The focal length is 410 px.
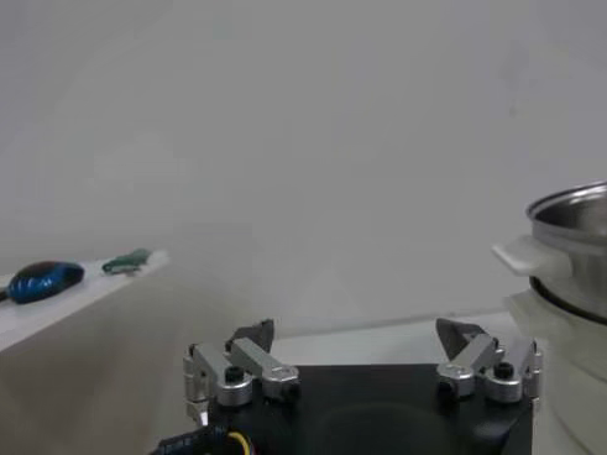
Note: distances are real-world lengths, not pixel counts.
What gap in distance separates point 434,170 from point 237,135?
32.7 centimetres

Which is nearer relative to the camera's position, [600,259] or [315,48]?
[600,259]

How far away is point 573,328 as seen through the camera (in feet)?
1.058

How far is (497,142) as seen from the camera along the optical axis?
62.0 centimetres

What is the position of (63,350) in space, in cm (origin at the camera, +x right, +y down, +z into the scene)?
(-48.5, 25.0, 85.6)

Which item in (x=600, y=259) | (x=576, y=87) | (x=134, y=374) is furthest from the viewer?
(x=134, y=374)

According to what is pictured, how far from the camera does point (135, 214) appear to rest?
0.745m

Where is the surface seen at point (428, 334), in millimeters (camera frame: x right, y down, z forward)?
(205, 175, 649)

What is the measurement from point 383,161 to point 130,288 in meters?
0.526

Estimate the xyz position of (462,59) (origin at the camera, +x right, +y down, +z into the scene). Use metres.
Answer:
(0.243, -0.255, 0.600)

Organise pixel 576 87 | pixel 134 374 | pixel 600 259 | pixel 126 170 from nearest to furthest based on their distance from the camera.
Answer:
pixel 600 259 < pixel 576 87 < pixel 126 170 < pixel 134 374

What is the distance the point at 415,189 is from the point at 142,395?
2.245 ft

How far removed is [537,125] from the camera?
1.983 ft

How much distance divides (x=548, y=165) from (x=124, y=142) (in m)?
0.701

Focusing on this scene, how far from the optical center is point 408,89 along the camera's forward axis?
24.53 inches

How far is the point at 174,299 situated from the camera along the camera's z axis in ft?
2.560

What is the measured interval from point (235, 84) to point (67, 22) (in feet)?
0.938

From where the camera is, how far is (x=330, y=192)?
681mm

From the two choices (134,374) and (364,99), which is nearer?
(364,99)

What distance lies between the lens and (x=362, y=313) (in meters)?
0.725

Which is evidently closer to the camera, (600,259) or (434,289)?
(600,259)

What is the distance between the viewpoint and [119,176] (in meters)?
0.731

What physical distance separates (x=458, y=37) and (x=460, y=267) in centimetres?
36.5
